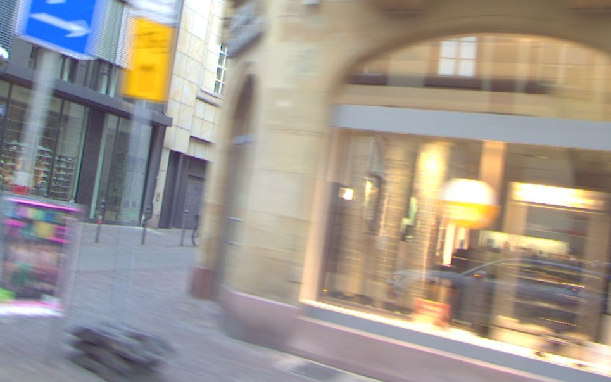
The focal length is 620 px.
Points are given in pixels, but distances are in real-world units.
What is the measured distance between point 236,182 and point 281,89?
94.3 inches

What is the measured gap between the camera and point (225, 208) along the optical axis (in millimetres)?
8811

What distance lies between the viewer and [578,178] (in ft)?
55.9

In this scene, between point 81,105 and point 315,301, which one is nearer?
point 315,301

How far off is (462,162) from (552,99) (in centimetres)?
664

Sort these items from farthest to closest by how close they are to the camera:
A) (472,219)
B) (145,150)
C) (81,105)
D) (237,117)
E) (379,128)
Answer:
(145,150) → (81,105) → (237,117) → (379,128) → (472,219)

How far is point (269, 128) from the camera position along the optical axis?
6.87 meters

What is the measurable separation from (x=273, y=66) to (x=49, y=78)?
1297cm

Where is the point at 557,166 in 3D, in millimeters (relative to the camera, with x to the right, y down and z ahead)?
(4871, -454, 12752)

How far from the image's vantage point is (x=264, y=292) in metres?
6.70

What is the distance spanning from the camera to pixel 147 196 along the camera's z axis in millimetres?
23424

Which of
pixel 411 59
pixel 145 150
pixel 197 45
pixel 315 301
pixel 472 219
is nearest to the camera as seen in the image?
pixel 472 219

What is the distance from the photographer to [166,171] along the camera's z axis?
24.4 m

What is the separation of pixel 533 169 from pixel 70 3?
36.7 feet

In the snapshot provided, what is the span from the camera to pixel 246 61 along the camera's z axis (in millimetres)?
8098

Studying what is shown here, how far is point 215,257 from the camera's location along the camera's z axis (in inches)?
345

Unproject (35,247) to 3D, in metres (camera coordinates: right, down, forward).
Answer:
(-2.07, 0.42, 4.62)

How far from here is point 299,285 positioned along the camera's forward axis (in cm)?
655

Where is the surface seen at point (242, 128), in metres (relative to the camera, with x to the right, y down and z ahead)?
(-0.91, -0.86, 8.93)

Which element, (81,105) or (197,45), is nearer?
(81,105)

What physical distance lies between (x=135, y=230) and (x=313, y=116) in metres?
17.1

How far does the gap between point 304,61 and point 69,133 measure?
52.7 ft

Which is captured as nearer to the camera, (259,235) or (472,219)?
(472,219)
